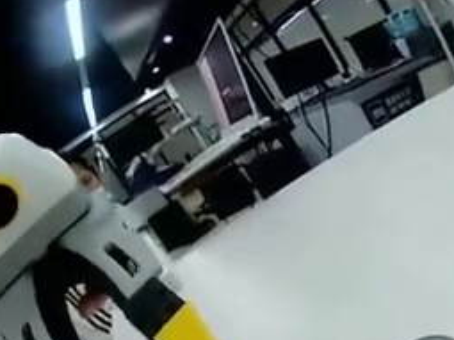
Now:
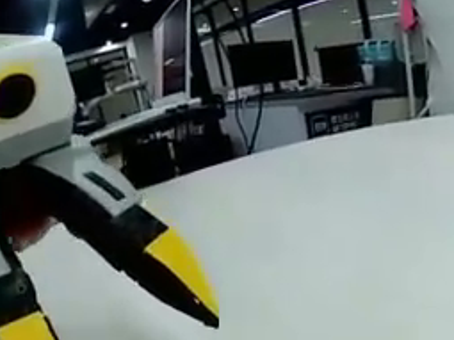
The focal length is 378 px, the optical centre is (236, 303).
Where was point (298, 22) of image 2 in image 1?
[318, 18]
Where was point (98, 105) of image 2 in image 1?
[160, 151]
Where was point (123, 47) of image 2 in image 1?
[163, 90]
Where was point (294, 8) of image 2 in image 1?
[309, 5]
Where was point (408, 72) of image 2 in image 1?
[438, 34]
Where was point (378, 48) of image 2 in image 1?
[402, 20]
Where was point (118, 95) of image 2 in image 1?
[176, 136]
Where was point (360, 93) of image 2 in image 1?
[403, 69]
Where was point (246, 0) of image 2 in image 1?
[262, 12]
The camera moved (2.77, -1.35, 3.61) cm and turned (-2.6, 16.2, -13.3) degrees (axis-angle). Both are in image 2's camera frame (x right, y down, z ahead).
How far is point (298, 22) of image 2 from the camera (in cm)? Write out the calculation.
In image 1: (318, 18)
Lens distortion: too large to triangulate
Estimated depth: about 329.5 cm
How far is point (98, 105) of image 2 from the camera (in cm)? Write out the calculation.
In image 1: (160, 151)
Lens distortion: too large to triangulate
Estimated depth: about 335.3 cm
